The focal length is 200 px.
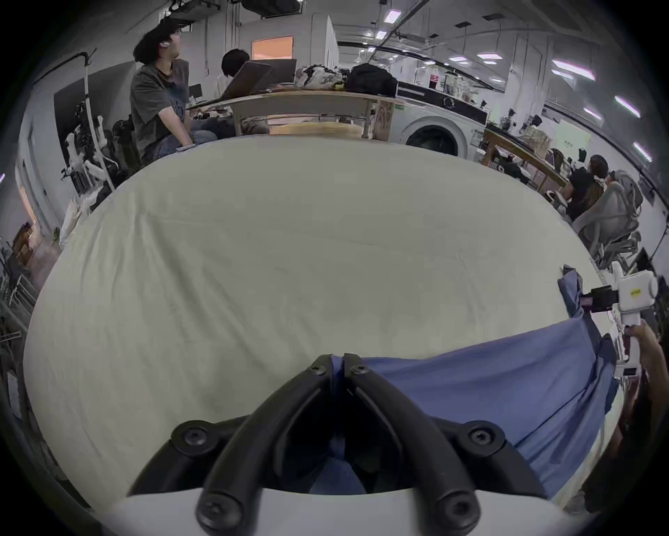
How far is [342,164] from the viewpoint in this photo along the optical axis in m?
0.43

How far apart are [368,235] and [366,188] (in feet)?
0.47

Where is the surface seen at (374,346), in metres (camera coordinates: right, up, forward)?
(0.035, -0.069, 0.165)

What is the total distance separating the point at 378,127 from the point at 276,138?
0.62 metres

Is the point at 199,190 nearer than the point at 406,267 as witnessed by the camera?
No

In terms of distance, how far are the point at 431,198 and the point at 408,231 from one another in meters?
0.15

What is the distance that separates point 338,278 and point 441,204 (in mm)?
287

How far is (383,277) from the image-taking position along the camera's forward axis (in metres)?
0.22

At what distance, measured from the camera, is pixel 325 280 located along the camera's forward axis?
0.672 feet

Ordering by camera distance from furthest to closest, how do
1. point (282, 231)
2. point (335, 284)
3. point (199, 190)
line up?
point (199, 190), point (282, 231), point (335, 284)

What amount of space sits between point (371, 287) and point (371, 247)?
6.1cm

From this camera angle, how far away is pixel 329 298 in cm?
19.1

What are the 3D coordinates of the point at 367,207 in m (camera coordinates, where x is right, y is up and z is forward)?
(0.052, 0.099, 0.307)

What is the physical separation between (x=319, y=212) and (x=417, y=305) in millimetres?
188

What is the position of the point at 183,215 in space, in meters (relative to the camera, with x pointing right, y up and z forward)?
(-0.257, 0.091, 0.266)

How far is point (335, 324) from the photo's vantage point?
17.5 centimetres

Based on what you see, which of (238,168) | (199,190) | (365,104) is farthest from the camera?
(365,104)

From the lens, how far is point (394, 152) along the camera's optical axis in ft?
1.84

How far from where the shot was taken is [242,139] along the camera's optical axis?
609mm

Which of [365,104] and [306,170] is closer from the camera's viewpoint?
[306,170]

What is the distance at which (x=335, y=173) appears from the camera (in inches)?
15.38

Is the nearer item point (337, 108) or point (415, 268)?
point (415, 268)

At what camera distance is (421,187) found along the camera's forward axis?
39.1 centimetres
